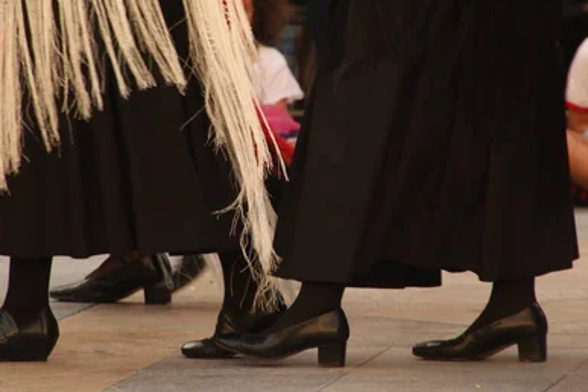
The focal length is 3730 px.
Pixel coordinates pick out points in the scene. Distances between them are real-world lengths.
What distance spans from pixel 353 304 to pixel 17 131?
9.13 feet

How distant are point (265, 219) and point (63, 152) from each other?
53cm

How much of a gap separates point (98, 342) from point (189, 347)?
666mm

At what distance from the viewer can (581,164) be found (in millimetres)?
17283

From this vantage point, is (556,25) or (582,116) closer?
(556,25)

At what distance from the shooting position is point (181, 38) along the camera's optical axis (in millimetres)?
9422

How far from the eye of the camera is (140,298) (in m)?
12.2

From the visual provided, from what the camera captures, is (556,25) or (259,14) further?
(259,14)

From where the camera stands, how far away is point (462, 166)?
9.30m

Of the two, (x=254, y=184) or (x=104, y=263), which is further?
(x=104, y=263)

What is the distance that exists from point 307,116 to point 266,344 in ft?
1.94

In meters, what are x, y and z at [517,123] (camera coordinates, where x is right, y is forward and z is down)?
(0.56, 9.31, -0.18)

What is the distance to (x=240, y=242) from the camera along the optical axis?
9.48 metres

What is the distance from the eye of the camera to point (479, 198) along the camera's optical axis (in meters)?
9.34

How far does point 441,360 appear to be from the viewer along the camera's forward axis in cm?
963

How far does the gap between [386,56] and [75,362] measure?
1183 millimetres

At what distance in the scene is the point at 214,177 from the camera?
9.51 meters

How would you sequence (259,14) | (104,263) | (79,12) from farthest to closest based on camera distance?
(259,14), (104,263), (79,12)

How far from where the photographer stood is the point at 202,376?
913 cm

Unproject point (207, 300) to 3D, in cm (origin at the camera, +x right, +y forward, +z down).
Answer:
(-28, 1212, 34)

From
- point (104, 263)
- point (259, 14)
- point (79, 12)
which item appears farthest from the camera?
point (259, 14)

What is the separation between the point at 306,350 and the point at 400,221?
47 centimetres

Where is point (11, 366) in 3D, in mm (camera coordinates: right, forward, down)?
(-715, 9444, 432)
